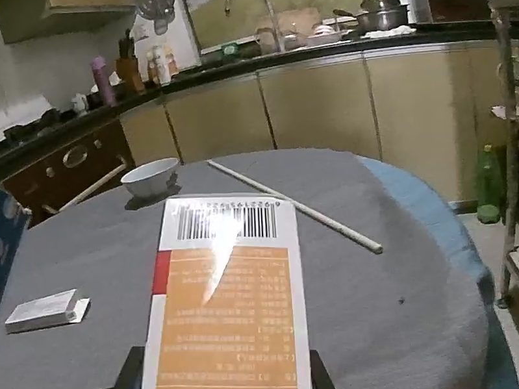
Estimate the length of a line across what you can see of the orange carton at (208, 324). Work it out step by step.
Physical size ≈ 4.4 cm
Edge pixels: (149, 324), (306, 324)
Apparent size = 306 - 149 = 157 px
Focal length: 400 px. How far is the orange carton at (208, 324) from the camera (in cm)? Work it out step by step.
Depth = focal length · physical size / apparent size = 400 · 4.4 / 157 = 11.2 cm
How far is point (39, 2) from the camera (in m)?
1.299
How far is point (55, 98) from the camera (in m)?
1.764
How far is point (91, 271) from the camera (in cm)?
54.8
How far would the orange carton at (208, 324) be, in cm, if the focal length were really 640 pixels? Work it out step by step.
Depth = focal length · physical size / apparent size = 640 · 4.4 / 157 = 17.9 cm
